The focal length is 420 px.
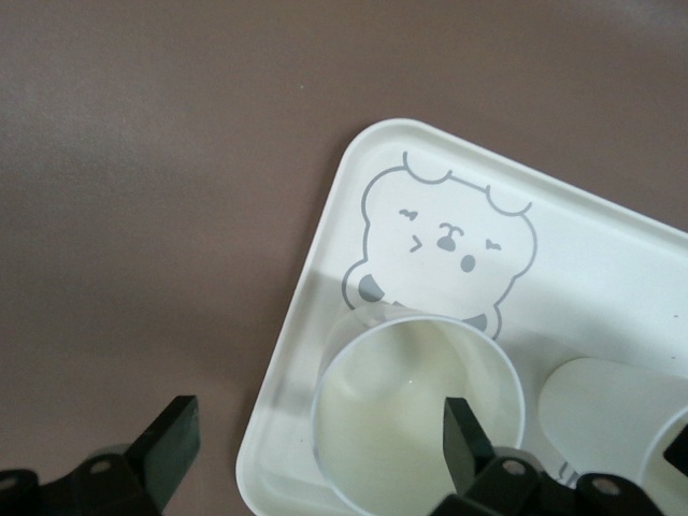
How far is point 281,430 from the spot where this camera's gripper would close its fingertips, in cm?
6.1

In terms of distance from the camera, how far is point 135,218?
0.208 m

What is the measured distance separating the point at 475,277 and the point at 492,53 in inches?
4.87

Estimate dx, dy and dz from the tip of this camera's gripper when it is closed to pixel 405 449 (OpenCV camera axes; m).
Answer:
(0.037, 0.024, 0.028)

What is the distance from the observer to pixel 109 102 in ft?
0.668

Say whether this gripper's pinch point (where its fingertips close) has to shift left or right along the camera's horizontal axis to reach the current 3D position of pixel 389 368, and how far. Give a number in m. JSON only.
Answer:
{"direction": "right", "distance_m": 0.033}

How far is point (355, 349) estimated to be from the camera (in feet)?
0.711

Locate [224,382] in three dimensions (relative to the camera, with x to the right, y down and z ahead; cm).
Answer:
(-6.5, 6.3, 21.8)

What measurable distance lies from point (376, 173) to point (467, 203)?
0.052 m

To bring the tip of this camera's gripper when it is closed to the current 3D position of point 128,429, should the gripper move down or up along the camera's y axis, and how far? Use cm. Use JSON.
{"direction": "down", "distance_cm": 2.4}

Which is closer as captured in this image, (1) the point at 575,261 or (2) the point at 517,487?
(2) the point at 517,487

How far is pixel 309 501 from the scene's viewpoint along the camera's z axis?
220mm

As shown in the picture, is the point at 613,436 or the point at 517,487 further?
the point at 613,436

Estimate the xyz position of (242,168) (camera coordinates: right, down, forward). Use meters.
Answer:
(-0.054, -0.048, 0.213)

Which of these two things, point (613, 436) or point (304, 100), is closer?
point (613, 436)

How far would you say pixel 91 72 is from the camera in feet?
0.663

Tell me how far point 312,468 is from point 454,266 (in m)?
0.132

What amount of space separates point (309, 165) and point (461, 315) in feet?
0.379

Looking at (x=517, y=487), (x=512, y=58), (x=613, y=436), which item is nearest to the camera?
(x=517, y=487)

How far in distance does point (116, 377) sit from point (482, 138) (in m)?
0.231

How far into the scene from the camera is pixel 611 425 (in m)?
0.181

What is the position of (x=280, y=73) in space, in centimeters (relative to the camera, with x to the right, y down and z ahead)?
(-3.5, -9.7, 21.3)

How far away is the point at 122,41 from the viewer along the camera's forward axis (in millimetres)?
203

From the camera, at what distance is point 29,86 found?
0.653 feet

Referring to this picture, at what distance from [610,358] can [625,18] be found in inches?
7.68

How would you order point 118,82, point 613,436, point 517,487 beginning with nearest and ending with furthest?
point 517,487, point 613,436, point 118,82

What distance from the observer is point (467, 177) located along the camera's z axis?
8.80 inches
